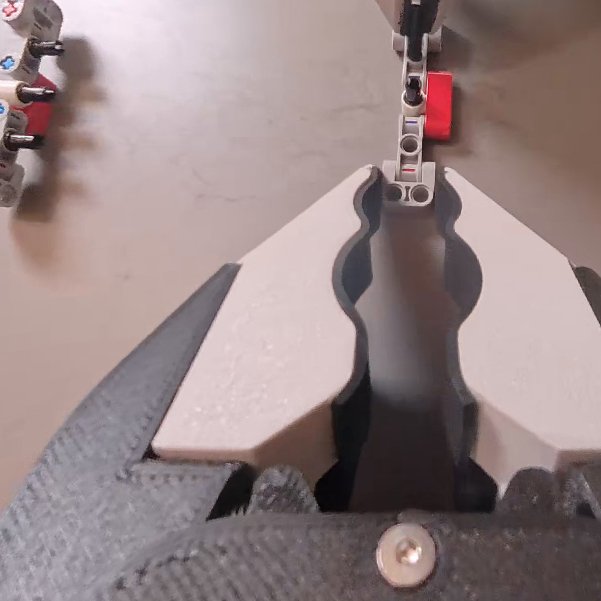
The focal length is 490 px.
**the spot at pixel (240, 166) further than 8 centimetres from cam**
yes

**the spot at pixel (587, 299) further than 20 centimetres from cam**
no

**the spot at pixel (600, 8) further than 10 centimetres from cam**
yes

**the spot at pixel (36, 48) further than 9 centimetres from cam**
yes

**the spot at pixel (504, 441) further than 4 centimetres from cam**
yes

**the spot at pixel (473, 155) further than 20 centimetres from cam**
no

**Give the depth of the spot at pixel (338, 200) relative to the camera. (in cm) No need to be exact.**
about 11 centimetres

